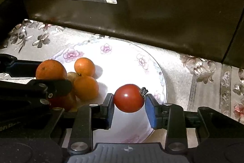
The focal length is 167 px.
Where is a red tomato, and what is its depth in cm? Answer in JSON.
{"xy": [128, 97], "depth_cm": 13.1}
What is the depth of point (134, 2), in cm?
23.8
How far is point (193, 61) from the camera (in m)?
0.251
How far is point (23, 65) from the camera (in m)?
0.145
